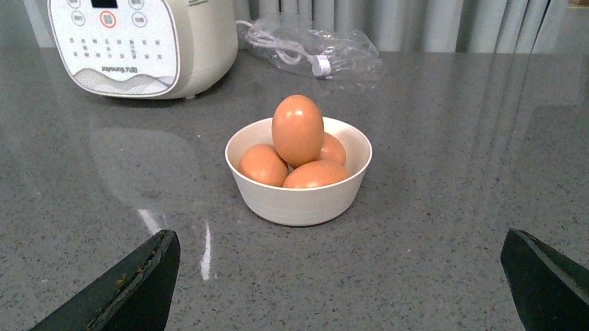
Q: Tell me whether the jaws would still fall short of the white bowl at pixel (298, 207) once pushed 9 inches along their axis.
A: no
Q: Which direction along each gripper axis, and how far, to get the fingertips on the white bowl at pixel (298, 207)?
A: 0.4 inches to the left / 4.3 inches down / 6.1 inches forward
